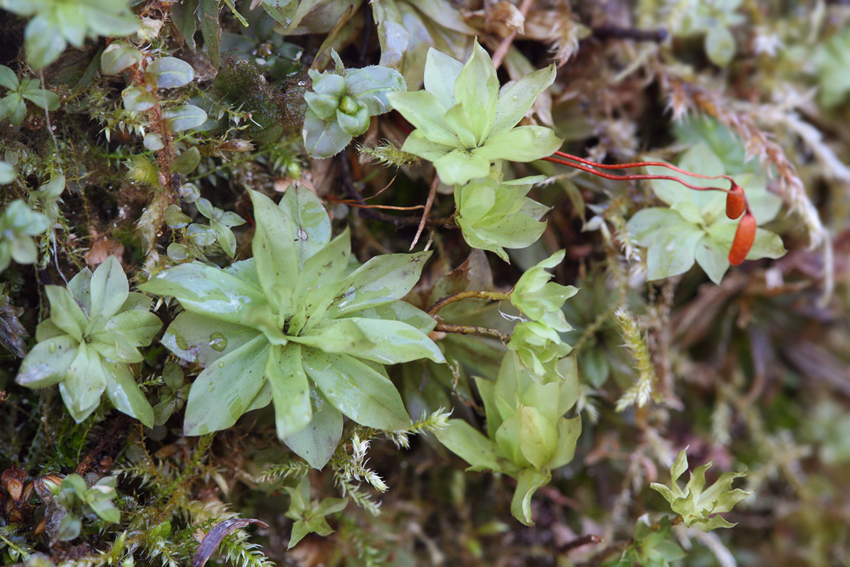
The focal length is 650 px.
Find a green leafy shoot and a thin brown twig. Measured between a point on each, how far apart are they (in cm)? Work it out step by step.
Green leafy shoot: pixel (295, 330), depth ≈ 4.6 cm
Thin brown twig: pixel (427, 209), depth ≈ 5.4 cm
Difference across the image ≈ 1.3 cm
Depth difference = 5.4 - 4.6 = 0.8 cm
Total distance = √(difference across the image² + depth difference²) = √(1.3² + 0.8²) = 1.5 cm
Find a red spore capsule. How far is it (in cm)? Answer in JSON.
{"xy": [743, 239], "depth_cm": 5.3}
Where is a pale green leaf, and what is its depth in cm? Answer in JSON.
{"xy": [206, 290], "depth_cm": 4.5}
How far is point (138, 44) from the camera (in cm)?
4.9
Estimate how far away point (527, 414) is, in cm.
5.0
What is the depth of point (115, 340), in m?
0.046
